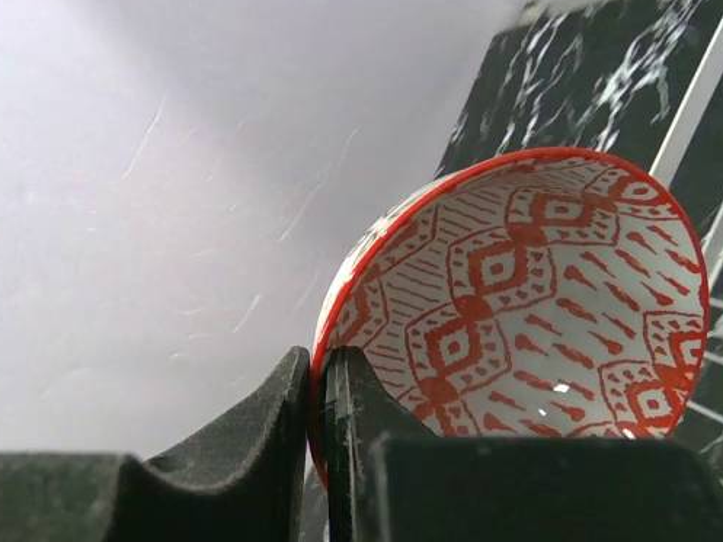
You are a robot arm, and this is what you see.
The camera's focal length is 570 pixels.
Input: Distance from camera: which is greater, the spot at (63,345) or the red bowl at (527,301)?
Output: The spot at (63,345) is deeper.
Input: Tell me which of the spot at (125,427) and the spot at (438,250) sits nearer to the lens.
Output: Closer: the spot at (438,250)
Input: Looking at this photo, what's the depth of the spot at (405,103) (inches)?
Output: 27.6 inches.
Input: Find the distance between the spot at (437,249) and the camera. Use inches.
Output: It's about 6.8 inches away.
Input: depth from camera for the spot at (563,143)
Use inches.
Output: 20.5 inches.
